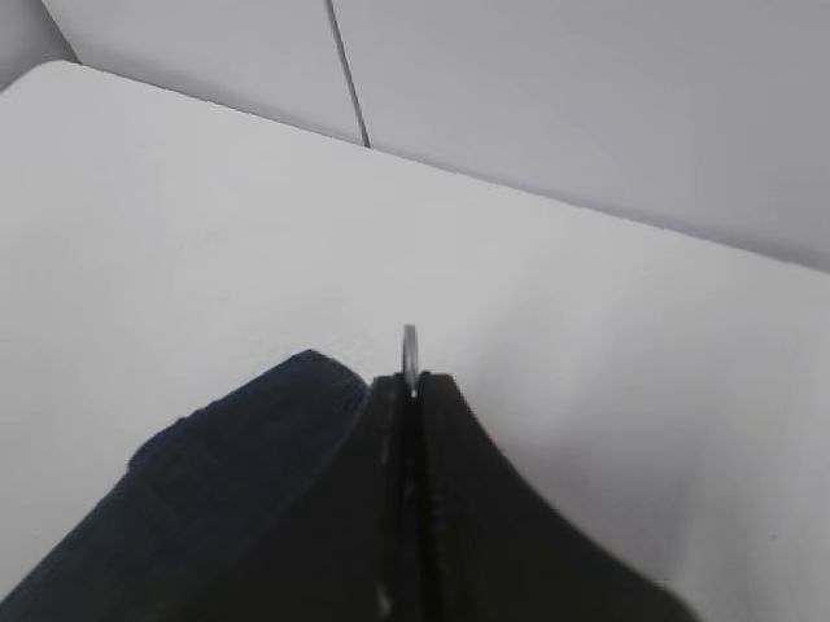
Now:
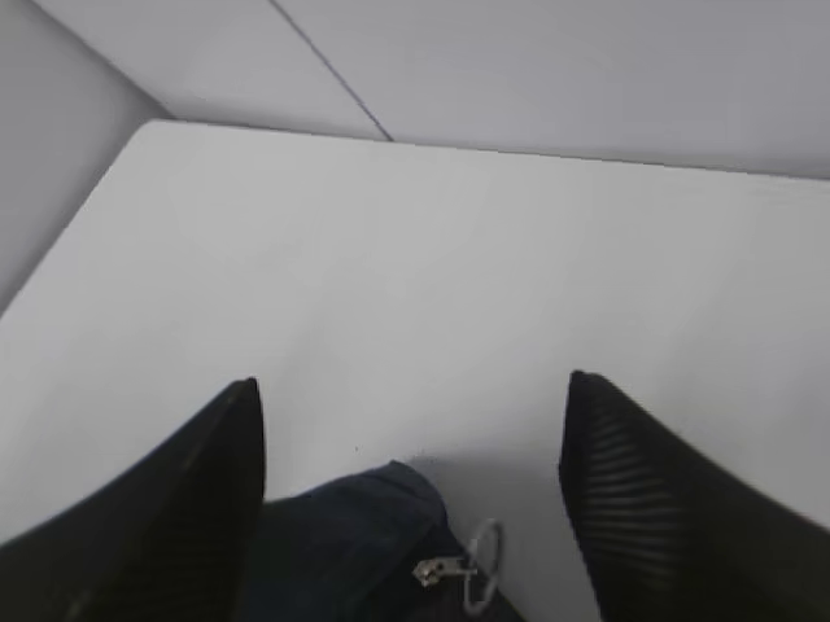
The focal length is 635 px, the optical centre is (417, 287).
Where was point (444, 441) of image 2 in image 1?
hidden
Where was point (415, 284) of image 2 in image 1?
[397, 283]
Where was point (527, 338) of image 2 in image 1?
[516, 347]
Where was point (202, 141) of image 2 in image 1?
[129, 99]
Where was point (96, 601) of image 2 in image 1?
on the gripper
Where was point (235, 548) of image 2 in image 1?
on the gripper
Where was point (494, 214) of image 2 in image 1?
[480, 232]
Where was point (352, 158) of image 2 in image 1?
[321, 153]
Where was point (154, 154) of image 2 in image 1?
[60, 99]
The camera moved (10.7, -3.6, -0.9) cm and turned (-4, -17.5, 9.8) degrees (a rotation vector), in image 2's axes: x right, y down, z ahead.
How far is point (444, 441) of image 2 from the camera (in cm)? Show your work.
In image 1: hidden, so can't triangulate
Depth by eye: about 32.9 cm
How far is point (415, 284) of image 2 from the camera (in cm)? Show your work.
In image 1: (397, 283)
Lens distortion: small
Corrected for the turn = (397, 283) rotated by (4, 17.5, -9.8) degrees = (590, 224)
Disparity in x = 590 - 415 = 175 px
Pixels from centre = 590 - 417 = 173 px
Depth = (focal length * move right - pixels from centre * move ahead) / disparity = (635 * 10.7 - 173 * (-0.9)) / 175 = (6794.5 - (-155.7)) / 175 = 6950.2 / 175 = 39.7 cm
